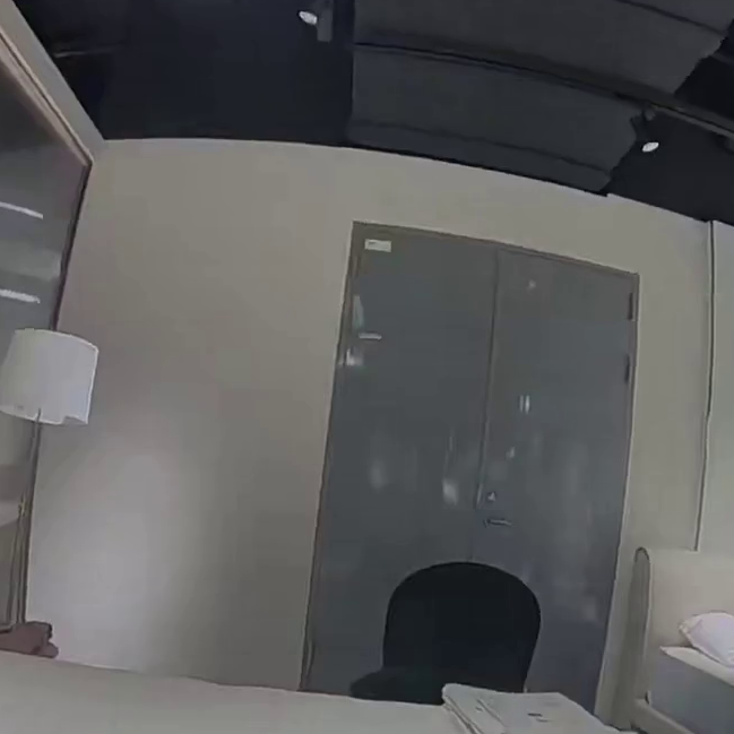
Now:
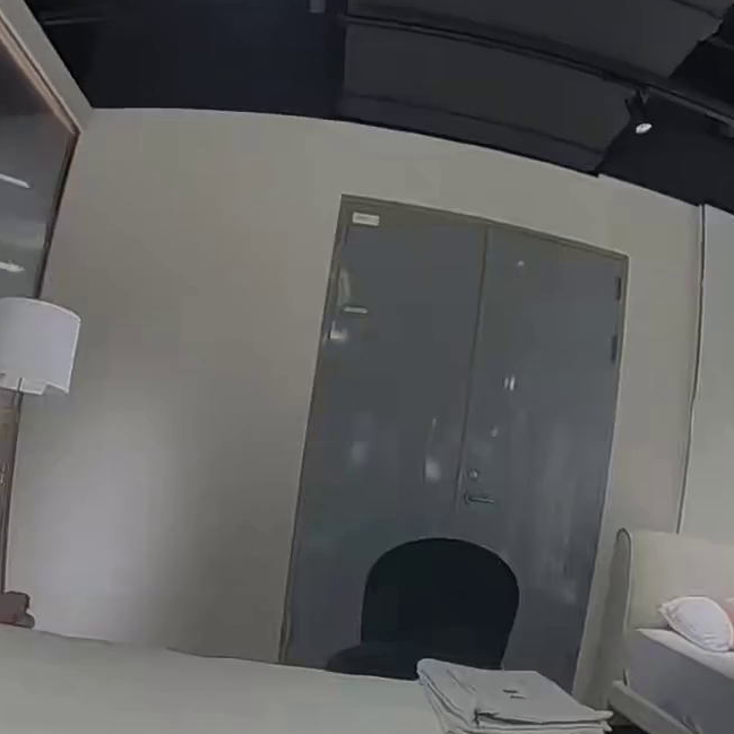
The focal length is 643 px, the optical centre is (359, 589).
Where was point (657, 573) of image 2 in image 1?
[677, 591]
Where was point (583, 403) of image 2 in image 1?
[598, 423]
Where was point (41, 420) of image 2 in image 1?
[60, 450]
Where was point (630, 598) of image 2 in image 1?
[650, 617]
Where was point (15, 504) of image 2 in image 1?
[35, 534]
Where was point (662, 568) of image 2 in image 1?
[681, 585]
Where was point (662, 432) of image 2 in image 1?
[677, 450]
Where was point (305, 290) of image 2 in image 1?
[320, 316]
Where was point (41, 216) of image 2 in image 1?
[56, 247]
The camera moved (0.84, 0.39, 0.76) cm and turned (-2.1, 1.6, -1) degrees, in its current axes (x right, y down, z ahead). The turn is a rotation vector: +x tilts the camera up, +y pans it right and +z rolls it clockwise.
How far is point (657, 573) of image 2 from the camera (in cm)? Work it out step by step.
Match in image 1: (677, 591)
Lens distortion: too large to triangulate
Depth by eye ≈ 279.4 cm
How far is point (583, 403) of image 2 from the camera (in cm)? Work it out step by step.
Match in image 1: (598, 423)
Lens distortion: too large to triangulate
Depth by eye ≈ 289.4 cm
